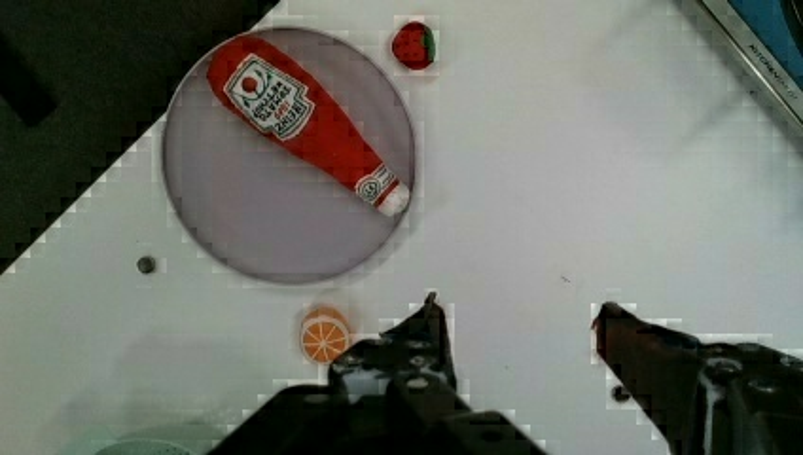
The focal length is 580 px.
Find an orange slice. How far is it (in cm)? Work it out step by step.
Position in the image: (324, 334)
Endpoints: (325, 308), (325, 363)
Size in pixels = 363 − 308 = 55 px
True size ≈ 4.7 cm
Distance = focal length × true size ÷ size in pixels = 580 × 4.7 ÷ 55 = 49.6 cm
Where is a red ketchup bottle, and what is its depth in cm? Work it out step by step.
Position in the image: (303, 118)
Endpoints: (218, 52), (407, 197)
Size in pixels = √((407 − 218)² + (197 − 52)²) = 238 px
True size ≈ 18.3 cm
Distance = focal length × true size ÷ size in pixels = 580 × 18.3 ÷ 238 = 44.6 cm
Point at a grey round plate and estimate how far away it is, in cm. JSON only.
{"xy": [283, 228], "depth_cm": 49.1}
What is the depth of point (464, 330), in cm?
49.1
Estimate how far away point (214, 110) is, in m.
0.485
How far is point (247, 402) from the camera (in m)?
0.500
